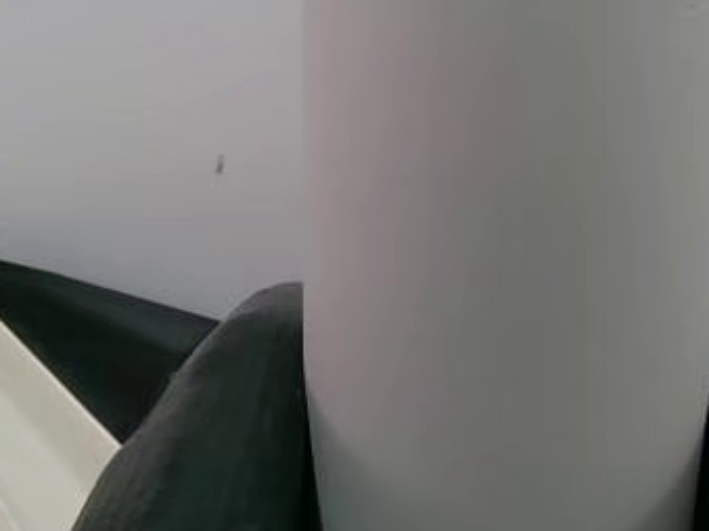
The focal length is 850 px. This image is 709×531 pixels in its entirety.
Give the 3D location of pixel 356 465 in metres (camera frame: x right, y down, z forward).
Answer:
(0.000, 0.015, 0.066)

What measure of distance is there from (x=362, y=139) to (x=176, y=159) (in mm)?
494

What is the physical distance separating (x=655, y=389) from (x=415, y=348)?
0.02 metres

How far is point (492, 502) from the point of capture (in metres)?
0.06

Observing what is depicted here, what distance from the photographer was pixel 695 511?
6.9cm

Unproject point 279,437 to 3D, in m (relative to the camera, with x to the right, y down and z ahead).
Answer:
(-0.006, 0.013, 0.064)

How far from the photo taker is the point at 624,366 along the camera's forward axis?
0.06 meters

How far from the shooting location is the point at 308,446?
6.9cm

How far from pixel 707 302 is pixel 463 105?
0.97 inches

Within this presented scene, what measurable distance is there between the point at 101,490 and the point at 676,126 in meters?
0.05

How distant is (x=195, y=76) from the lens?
519 millimetres

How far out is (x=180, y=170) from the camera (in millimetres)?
540

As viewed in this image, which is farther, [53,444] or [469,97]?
[53,444]

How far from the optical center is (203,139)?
531 mm

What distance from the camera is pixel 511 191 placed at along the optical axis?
5.7 centimetres

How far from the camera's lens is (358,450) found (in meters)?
0.07

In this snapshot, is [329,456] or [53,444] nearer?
[329,456]

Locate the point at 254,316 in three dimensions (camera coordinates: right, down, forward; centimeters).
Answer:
(-0.9, 0.5, 7.6)

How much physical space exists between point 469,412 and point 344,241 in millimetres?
15

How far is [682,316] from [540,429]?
0.01 m
